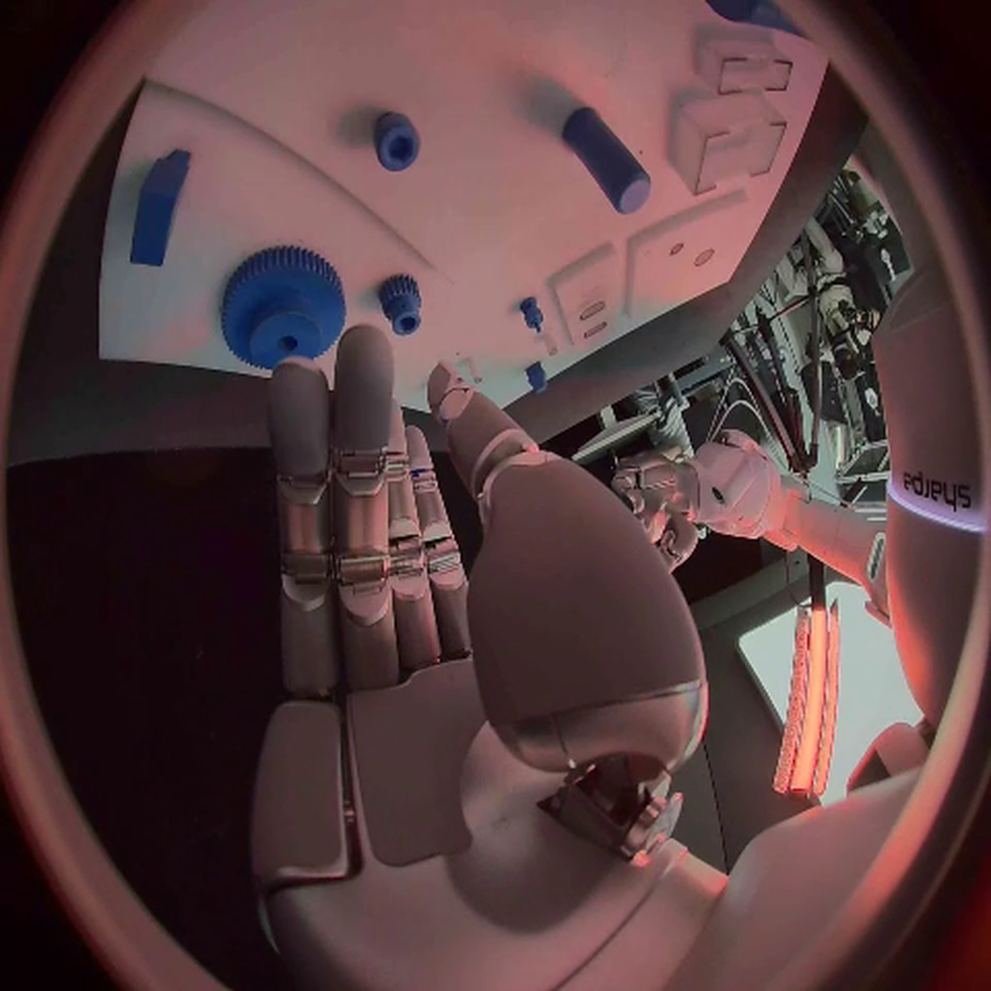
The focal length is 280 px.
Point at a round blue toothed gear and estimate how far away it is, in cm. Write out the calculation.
Location: (401, 294)
Opposite edges: (395, 278), (409, 334)
Span in the image = sqrt((409 - 395)**2 + (334 - 278)**2) = 58 px
Real span ~ 2.6 cm
Depth = focal length * real span / span in the image = 280 * 2.6 / 58 = 12.6 cm
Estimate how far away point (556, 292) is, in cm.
17.9
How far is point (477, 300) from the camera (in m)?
0.168
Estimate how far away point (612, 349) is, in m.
0.337
